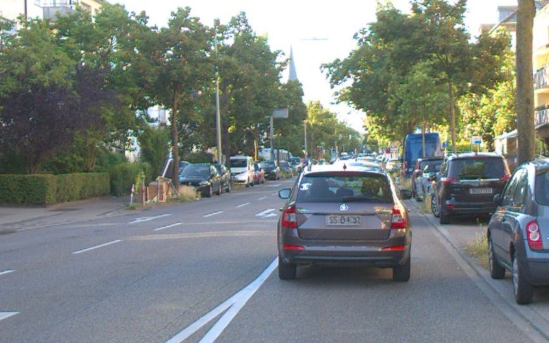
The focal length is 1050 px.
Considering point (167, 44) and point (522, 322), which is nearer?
point (522, 322)

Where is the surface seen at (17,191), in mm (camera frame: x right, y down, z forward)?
(-9222, 703, 38123)

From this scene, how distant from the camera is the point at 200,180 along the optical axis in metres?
48.9

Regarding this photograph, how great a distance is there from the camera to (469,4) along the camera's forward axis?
103 ft

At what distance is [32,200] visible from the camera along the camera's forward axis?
1504 inches

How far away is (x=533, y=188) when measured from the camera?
454 inches

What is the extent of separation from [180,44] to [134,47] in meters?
2.80

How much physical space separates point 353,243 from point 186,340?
12.5 ft

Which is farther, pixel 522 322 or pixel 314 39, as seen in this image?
pixel 314 39

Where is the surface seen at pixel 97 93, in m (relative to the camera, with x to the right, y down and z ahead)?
(-6.55, -2.75, 38.96)

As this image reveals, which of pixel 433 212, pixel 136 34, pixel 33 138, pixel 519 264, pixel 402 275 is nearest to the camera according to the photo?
pixel 519 264

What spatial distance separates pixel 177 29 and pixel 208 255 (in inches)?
1178

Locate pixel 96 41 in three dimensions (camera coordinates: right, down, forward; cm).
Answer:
(-746, -520, 4412)

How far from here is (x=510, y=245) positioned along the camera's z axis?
465 inches

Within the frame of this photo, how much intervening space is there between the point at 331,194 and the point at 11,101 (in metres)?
26.7

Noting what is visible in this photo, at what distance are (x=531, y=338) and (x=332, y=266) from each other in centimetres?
377

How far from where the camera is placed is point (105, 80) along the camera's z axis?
45.4 meters

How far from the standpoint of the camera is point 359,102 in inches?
2578

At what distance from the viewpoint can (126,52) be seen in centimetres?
4366

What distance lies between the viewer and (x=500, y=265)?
44.7 ft

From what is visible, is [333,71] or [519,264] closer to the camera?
[519,264]

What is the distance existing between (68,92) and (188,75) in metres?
7.61

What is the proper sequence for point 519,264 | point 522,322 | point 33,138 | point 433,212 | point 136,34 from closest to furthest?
1. point 522,322
2. point 519,264
3. point 433,212
4. point 33,138
5. point 136,34
